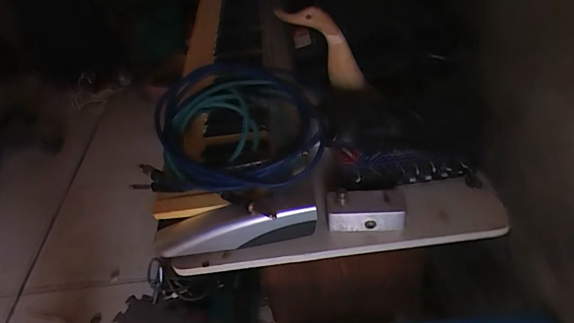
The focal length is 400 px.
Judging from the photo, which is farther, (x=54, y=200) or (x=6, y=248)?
(x=54, y=200)

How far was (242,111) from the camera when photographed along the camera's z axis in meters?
0.504

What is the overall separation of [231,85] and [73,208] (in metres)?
1.352

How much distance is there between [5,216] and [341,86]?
1370mm

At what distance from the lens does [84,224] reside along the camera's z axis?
5.145ft

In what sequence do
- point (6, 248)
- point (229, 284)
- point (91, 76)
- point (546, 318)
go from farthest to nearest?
point (91, 76), point (6, 248), point (229, 284), point (546, 318)

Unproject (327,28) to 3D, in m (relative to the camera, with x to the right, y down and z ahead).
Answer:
(0.052, -0.174, 0.527)

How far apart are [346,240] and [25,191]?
1.438 metres

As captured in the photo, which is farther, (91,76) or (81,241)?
(91,76)

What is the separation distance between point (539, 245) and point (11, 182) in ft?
5.486

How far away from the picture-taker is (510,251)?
649 millimetres

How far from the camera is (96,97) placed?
6.281ft

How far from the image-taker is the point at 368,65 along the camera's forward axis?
0.575 metres

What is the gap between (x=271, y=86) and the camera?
0.560 m

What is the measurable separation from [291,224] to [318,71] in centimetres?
24.3

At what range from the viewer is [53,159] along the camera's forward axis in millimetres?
1602

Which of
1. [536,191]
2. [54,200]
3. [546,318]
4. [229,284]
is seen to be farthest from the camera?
[54,200]

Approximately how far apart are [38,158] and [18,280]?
547mm

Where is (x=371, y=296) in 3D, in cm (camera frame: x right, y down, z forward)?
(14.4, 23.0, 68.8)

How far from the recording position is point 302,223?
1.457 ft

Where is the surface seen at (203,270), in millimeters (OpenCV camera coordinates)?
(-96, 126, 467)

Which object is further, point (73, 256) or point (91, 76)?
point (91, 76)

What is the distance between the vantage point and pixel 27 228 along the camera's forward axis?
4.479ft
